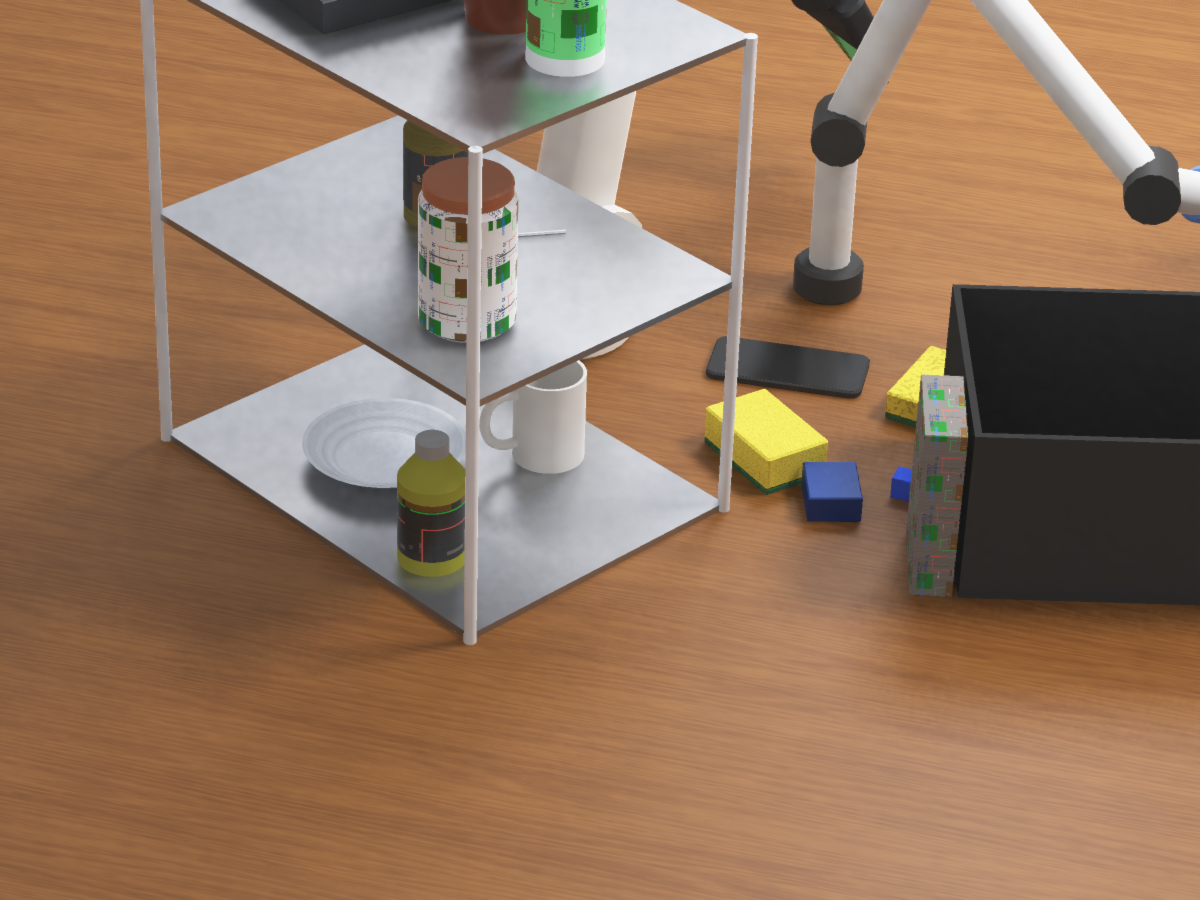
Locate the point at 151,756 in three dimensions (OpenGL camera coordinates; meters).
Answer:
(-0.369, -0.252, -2.833)

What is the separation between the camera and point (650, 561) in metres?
3.09

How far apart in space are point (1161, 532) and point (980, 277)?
1.915 ft

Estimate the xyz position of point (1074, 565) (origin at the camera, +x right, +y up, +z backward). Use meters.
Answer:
(0.418, -0.102, -3.035)

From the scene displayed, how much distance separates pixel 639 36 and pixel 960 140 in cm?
96.1

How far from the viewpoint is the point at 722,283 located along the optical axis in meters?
3.02

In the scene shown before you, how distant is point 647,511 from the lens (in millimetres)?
3144

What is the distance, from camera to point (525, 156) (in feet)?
12.22

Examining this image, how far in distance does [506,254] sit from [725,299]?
0.62 meters

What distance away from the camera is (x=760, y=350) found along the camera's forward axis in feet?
11.10

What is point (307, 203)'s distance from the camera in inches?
122.93

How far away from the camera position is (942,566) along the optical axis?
3.04m

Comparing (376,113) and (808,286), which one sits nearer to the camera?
(808,286)

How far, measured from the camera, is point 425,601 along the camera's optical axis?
3.02 metres

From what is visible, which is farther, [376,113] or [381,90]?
[376,113]

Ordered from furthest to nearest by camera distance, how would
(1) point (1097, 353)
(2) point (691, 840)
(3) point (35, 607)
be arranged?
(1) point (1097, 353) > (3) point (35, 607) > (2) point (691, 840)

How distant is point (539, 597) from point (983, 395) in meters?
0.50
